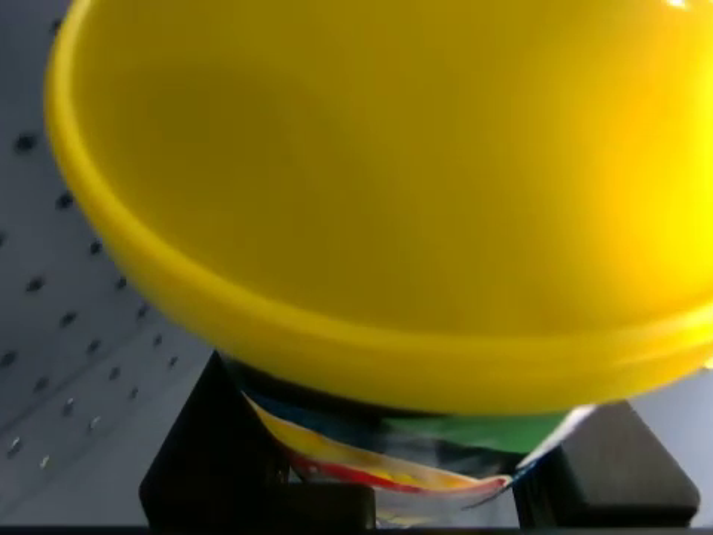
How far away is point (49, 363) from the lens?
0.721 ft

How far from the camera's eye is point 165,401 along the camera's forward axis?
10.70 inches

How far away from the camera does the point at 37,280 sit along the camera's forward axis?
0.200 metres

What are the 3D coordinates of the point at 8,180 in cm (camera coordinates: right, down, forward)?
(-12.5, -3.1, 17.2)

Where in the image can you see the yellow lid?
(441, 193)

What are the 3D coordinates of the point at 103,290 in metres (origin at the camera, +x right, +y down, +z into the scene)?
(-0.117, 0.011, 0.222)

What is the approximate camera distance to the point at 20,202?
0.179 m

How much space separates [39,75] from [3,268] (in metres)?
0.075

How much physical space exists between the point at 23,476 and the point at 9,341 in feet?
0.275

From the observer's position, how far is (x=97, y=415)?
0.253m

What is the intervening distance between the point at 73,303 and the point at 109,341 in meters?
0.031

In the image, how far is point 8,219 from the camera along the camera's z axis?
178 millimetres

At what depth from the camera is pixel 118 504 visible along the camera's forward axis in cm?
23.5

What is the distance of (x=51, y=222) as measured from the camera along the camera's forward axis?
0.191m
